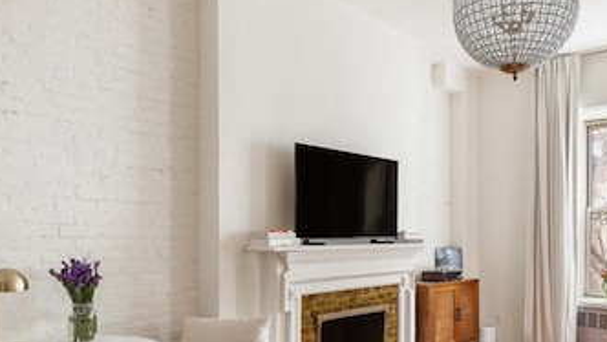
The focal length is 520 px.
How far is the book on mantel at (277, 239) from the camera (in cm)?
314.1
